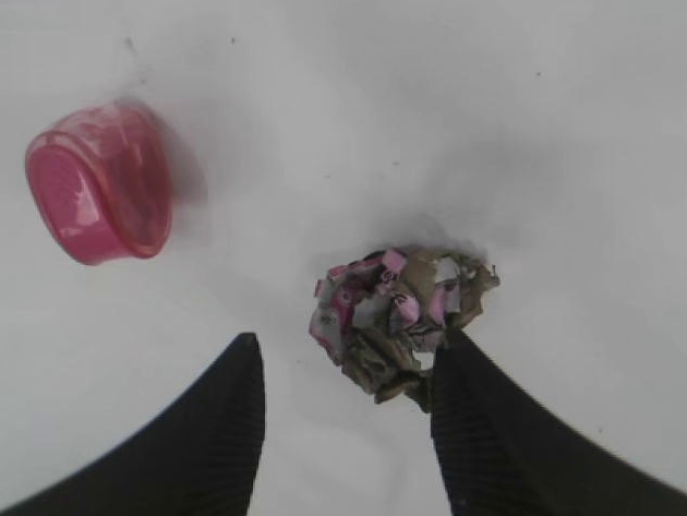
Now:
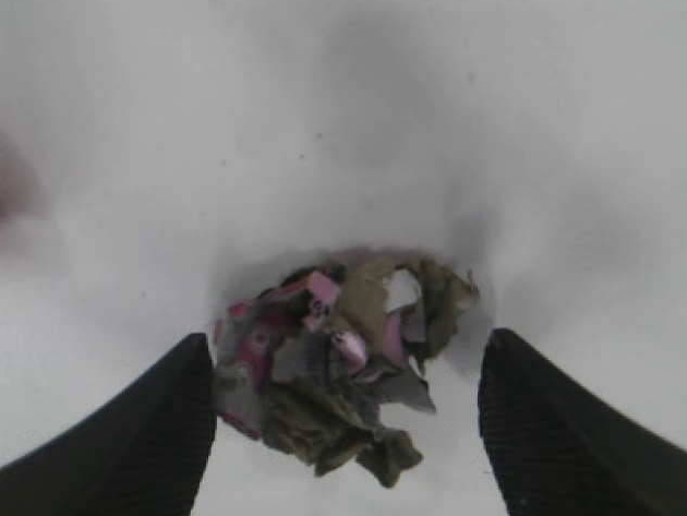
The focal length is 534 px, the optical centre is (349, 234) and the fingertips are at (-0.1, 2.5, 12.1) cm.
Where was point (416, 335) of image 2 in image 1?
[452, 306]
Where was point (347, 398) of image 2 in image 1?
[402, 343]
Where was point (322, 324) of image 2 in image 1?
[389, 288]
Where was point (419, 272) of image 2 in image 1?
[458, 260]
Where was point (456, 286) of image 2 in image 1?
[483, 274]
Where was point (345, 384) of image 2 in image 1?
[400, 335]
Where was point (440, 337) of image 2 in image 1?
[469, 311]
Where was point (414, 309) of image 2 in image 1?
[453, 286]
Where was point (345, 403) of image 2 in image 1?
[401, 346]
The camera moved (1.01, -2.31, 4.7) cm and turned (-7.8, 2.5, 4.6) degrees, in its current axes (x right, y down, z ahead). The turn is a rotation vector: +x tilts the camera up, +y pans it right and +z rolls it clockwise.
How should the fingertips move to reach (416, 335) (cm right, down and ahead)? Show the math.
Same point in image 1: (452, 306)
Lens distortion: small
With the camera's turn undone = (452, 306) rotated by (7.8, -2.5, -4.6) degrees = (430, 225)
Shift in y = 225 - 335 = -110 px
Pixels from centre = 225 - 234 = -9 px
Depth = (focal length * move down - pixels from centre * move ahead) / shift = (534 * (-2.31) - (-9) * 4.7) / (-110) = (-1233.54 - (-42.3)) / (-110) = -1191.24 / (-110) = 10.8 cm
Right of the camera = (x - centre x) * depth / focal length = (416 - 349) * 10.8 / 534 = 1.4 cm
Down from the camera = (y - centre y) * depth / focal length = (335 - 234) * 10.8 / 534 = 2.0 cm
From the fingertips = (right, down, depth) - fingertips = (1.4, 2.0, 10.8) - (-0.1, 2.5, 12.1) = (1.5, -0.5, -1.3) cm
Between the fingers? maybe
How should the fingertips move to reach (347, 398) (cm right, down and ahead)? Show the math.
Same point in image 1: (402, 343)
Lens distortion: small
With the camera's turn undone = (402, 343) rotated by (7.8, -2.5, -4.6) degrees = (383, 265)
Shift in y = 265 - 398 = -133 px
Pixels from centre = 265 - 234 = 31 px
Depth = (focal length * move down - pixels from centre * move ahead) / shift = (534 * (-2.31) - 31 * 4.7) / (-133) = (-1233.54 - 145.7) / (-133) = -1379.24 / (-133) = 10.4 cm
Right of the camera = (x - centre x) * depth / focal length = (347 - 349) * 10.4 / 534 = 0.0 cm
Down from the camera = (y - centre y) * depth / focal length = (398 - 234) * 10.4 / 534 = 3.2 cm
From the fingertips = (right, down, depth) - fingertips = (0.0, 3.2, 10.4) - (-0.1, 2.5, 12.1) = (0.1, 0.7, -1.7) cm
Between the fingers? yes
